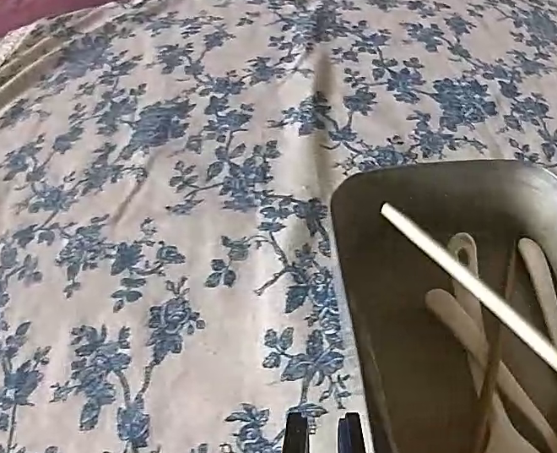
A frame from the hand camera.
Between the spot at (283,341) and the spot at (161,179), how much farther out is the latter, in centimeters? No need to be exact. Leave out the unit.
9
Between the spot at (237,321) and the spot at (183,144), how much farther out is the latter, in centimeters? No need to be exact. Leave out the unit.
10
Between the spot at (263,374) and the spot at (249,169), how much farther out is the latter, in centimeters? No need to be exact. Leave out the unit.
10
Does the spot at (134,219) lie beyond 10 cm of the camera?
yes
